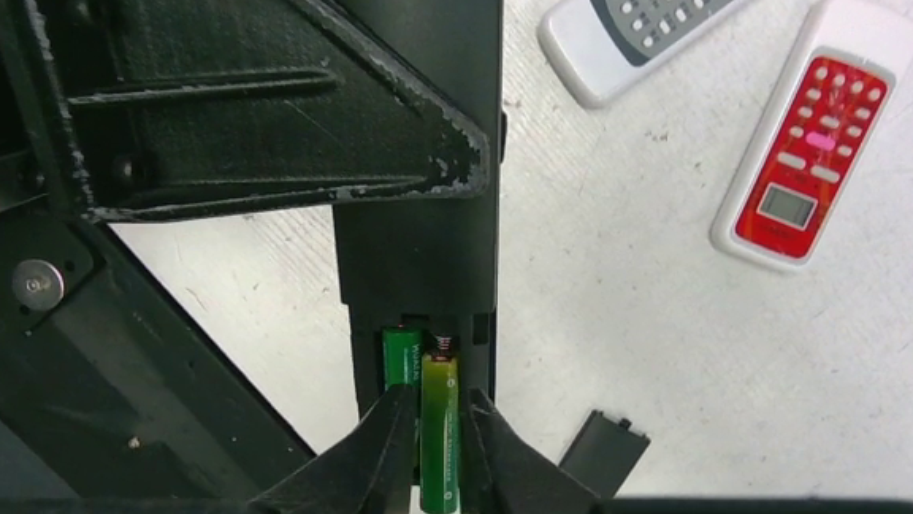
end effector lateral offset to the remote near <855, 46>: 8.0 inches right
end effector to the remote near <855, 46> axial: 8.4 inches
